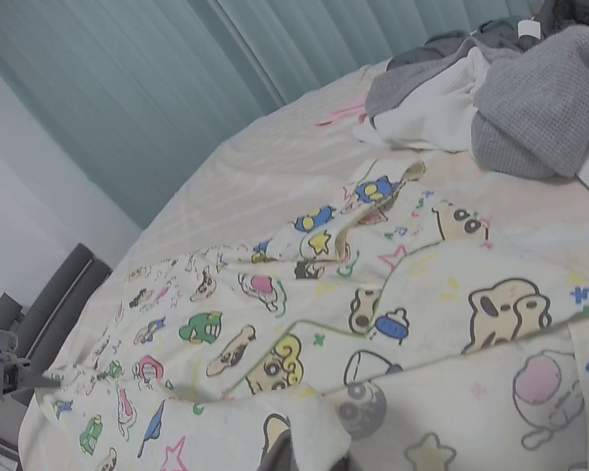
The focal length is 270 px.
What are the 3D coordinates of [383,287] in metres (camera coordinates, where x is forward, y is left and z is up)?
(0.149, -0.052, -0.029)

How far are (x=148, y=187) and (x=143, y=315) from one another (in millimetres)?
1905

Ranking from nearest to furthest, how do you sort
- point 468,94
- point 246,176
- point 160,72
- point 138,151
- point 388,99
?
point 468,94, point 388,99, point 246,176, point 160,72, point 138,151

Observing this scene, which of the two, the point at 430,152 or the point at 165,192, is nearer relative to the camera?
the point at 430,152

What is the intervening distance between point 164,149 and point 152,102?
31.7 cm

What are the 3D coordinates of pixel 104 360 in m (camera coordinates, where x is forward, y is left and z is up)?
(0.306, 0.272, -0.164)

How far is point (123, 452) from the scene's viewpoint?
5.86 inches

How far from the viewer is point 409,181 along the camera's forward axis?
228 mm

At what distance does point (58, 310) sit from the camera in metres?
1.479

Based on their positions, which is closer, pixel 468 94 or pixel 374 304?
pixel 374 304

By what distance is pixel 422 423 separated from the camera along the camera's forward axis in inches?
3.74

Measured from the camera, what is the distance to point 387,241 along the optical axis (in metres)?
0.175

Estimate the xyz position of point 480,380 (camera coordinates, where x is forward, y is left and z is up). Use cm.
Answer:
(9.4, -8.4, -6.1)

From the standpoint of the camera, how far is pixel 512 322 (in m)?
0.094

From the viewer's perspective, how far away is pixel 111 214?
2035 mm

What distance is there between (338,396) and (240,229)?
289 millimetres

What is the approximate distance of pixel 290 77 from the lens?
50.58 inches

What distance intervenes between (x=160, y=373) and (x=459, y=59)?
0.438m

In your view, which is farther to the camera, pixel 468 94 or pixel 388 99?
pixel 388 99

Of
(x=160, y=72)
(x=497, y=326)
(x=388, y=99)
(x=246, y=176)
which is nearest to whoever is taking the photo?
(x=497, y=326)

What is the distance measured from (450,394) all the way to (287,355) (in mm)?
94

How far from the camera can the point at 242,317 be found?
217 mm

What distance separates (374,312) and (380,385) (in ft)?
0.135
